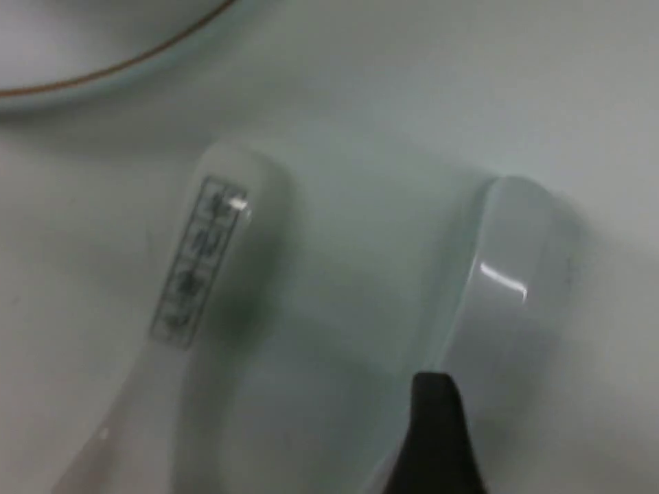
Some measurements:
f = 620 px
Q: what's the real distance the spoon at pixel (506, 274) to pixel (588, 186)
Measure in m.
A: 0.036
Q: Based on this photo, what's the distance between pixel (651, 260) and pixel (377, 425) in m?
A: 0.097
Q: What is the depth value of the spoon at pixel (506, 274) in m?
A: 0.184
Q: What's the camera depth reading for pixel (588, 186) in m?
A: 0.184
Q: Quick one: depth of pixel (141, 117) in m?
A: 0.171
